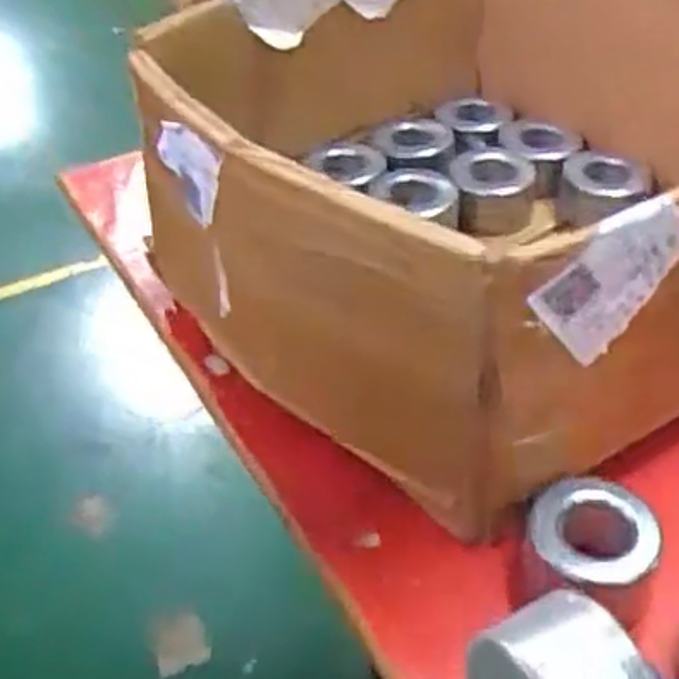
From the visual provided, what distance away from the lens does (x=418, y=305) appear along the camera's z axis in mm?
466

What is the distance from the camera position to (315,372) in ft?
1.765

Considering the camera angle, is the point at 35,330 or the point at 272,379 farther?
the point at 35,330

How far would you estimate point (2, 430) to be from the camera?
5.477ft

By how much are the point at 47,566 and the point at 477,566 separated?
1.200 meters

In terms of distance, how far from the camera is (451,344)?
466 millimetres

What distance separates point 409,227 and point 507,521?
0.531 feet

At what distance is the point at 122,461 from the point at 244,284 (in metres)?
1.124

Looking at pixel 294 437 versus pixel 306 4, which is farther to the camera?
pixel 306 4

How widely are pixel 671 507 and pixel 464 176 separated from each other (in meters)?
0.281

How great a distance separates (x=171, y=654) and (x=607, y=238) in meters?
1.065

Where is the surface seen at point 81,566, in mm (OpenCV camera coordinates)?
(-372, 324, 1593)

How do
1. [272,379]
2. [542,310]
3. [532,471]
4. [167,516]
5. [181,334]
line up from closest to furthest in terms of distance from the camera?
1. [542,310]
2. [532,471]
3. [272,379]
4. [181,334]
5. [167,516]

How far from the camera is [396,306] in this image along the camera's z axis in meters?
0.474

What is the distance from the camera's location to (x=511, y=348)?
17.94 inches

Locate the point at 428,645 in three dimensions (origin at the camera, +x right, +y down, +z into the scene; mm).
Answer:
(44, 146, 523)

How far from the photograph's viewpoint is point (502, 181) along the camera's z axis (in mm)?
720

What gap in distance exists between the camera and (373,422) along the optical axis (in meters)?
0.515

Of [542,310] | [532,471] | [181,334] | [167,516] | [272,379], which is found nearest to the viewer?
[542,310]

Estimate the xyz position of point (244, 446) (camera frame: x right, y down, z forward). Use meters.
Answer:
(-0.052, 0.058, 0.599)

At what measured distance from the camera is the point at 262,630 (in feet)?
4.864

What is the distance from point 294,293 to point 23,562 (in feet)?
4.005

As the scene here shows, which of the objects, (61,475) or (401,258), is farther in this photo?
(61,475)
